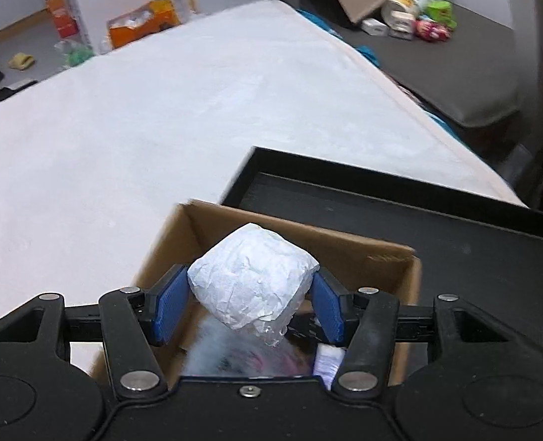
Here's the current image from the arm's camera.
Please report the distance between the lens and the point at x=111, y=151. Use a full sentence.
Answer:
In camera coordinates, the point at x=111, y=151 has a depth of 41.0 cm.
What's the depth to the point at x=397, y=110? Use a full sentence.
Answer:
The camera sees the point at x=397, y=110 at a depth of 40.7 cm.
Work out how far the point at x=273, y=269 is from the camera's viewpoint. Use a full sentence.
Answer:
The point at x=273, y=269 is at a depth of 12.4 cm.
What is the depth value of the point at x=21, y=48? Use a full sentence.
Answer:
Judging by eye, the point at x=21, y=48 is 162.4 cm from the camera.
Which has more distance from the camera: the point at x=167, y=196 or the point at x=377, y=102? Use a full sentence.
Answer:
From the camera's viewpoint, the farther of the point at x=377, y=102 and the point at x=167, y=196 is the point at x=377, y=102.
